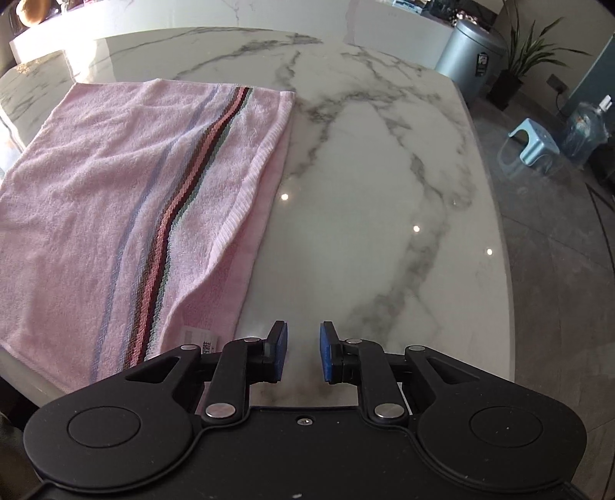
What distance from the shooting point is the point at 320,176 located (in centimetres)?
25.1

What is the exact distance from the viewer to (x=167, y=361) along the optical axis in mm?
81

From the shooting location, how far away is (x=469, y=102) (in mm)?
1064

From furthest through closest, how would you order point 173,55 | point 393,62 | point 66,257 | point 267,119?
point 393,62 > point 173,55 > point 267,119 > point 66,257

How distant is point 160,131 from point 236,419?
0.274 meters

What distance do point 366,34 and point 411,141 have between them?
4.120 feet

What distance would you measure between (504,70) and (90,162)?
5.917ft

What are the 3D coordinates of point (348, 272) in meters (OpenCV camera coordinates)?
(0.031, 0.010, 0.217)

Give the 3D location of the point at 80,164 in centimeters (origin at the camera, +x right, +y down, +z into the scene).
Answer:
(-22.4, -9.4, 20.9)

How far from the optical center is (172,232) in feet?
0.642

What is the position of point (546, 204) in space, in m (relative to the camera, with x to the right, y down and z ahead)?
(1.096, -0.252, 0.957)

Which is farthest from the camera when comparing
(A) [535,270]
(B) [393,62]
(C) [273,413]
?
(A) [535,270]

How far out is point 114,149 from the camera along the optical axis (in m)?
0.220

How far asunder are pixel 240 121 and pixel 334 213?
0.418ft

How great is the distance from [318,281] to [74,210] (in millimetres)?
220

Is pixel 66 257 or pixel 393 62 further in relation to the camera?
pixel 393 62

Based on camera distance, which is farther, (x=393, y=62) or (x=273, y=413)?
(x=393, y=62)

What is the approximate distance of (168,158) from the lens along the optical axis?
21.8 centimetres

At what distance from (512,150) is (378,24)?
887 millimetres

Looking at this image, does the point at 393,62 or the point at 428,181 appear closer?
the point at 428,181

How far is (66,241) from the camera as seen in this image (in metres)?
0.179

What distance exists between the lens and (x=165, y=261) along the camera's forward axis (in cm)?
18.9

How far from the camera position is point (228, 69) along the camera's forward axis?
30.9 centimetres
